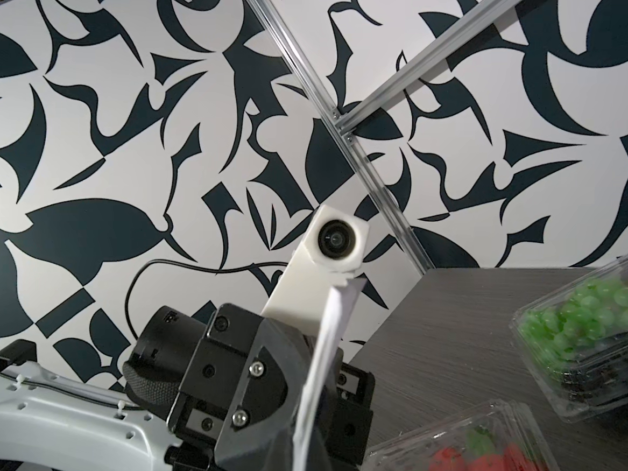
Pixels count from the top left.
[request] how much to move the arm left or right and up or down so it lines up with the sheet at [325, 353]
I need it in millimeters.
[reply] Slide 5 millimeters to the right and 28 millimeters up.
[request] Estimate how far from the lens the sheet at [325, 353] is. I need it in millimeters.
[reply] Depth: 84 millimeters.
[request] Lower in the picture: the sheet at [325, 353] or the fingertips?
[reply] In the picture, the fingertips appear lower than the sheet at [325, 353].
